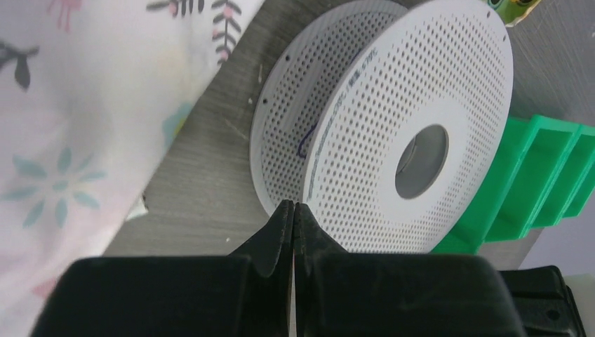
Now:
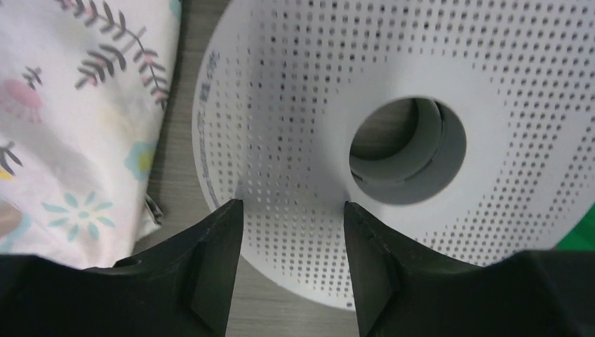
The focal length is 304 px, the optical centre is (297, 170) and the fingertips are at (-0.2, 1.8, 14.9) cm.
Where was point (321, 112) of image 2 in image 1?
[405, 121]
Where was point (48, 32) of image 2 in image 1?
out of view
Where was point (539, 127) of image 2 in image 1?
[470, 158]
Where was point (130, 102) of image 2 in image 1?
[196, 51]
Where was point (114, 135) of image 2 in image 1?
[166, 84]
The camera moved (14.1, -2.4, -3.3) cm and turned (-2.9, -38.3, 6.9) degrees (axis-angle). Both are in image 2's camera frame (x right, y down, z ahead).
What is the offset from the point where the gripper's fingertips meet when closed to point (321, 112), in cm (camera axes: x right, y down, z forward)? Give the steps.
Match in image 1: (405, 121)
Lens distortion: small
With the camera's turn undone = (405, 121) rotated by (2.9, 38.3, -6.9) degrees = (768, 19)
Shift in x = 768 - 321 = 447 px
Pixels from centre = 768 - 297 = 471 px
Depth = (focal length × move right - pixels from centre × move ahead) / shift = (304 × 14.1 - 471 × (-3.3)) / 447 = (4286.4 - (-1554.3)) / 447 = 5840.7 / 447 = 13.1 cm
Right of the camera = (x - centre x) × depth / focal length = (321 - 297) × 13.1 / 304 = 1.0 cm
Down from the camera = (y - centre y) × depth / focal length = (112 - 170) × 13.1 / 304 = -2.5 cm
From the fingertips = (right, down, depth) - fingertips = (1.0, -2.5, 13.1) - (-0.2, 1.8, 14.9) = (1.2, -4.3, -1.8) cm
Between the fingers? no
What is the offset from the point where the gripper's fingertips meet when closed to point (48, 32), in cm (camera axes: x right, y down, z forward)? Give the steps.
Match in image 1: out of view, so can't triangulate
Depth ≈ 15.4 cm
Right of the camera ≈ -12.8 cm
Down from the camera ≈ -7.1 cm
From the fingertips = (right, down, depth) - fingertips = (-12.8, -7.1, 15.4) - (-0.2, 1.8, 14.9) = (-12.6, -8.9, 0.5) cm
Between the fingers? no
